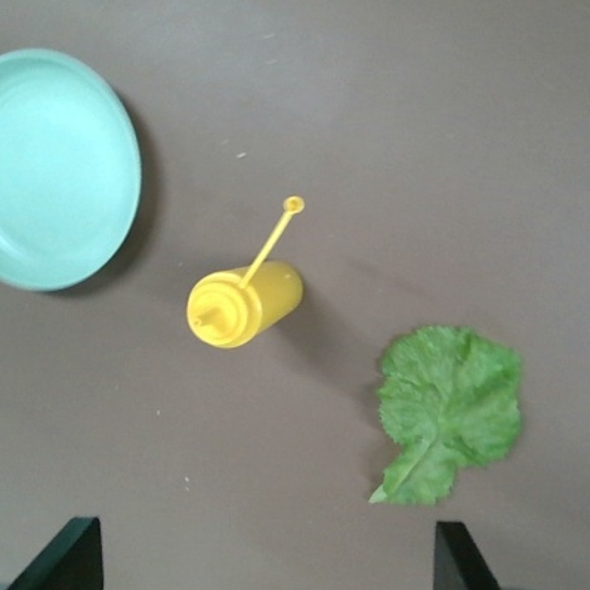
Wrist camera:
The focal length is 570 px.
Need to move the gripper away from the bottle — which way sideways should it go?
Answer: right
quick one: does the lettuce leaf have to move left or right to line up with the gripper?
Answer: left
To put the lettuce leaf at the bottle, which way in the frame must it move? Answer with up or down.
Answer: up
